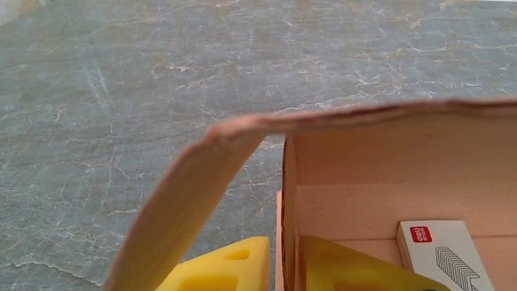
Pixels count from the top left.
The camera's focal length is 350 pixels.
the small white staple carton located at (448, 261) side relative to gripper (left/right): right
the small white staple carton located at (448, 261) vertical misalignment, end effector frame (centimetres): 4.7 down
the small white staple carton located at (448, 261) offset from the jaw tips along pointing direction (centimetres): 4.1
